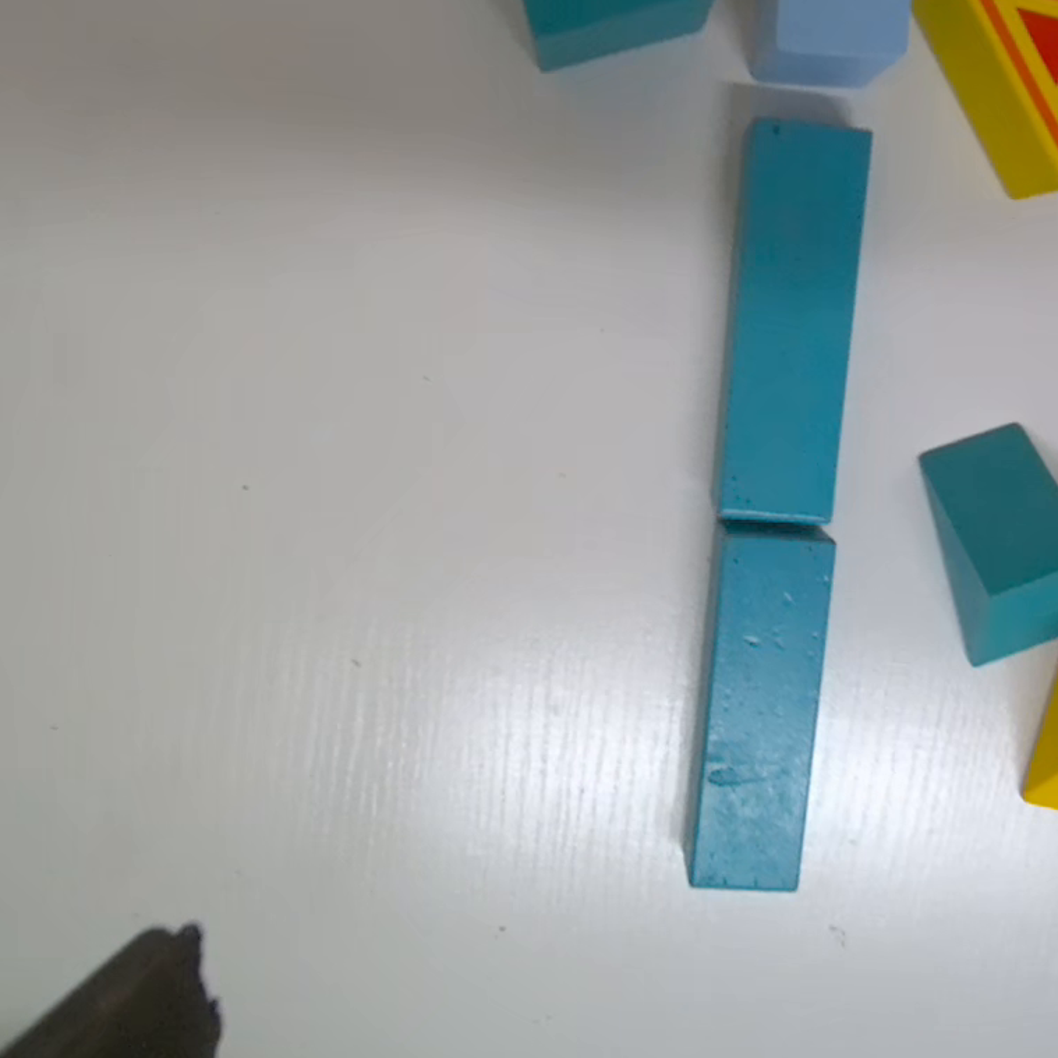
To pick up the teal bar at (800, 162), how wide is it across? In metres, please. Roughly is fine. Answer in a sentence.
The width across the teal bar at (800, 162) works out to 0.03 m.
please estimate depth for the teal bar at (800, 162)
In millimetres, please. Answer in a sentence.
The depth of the teal bar at (800, 162) is 220 mm.
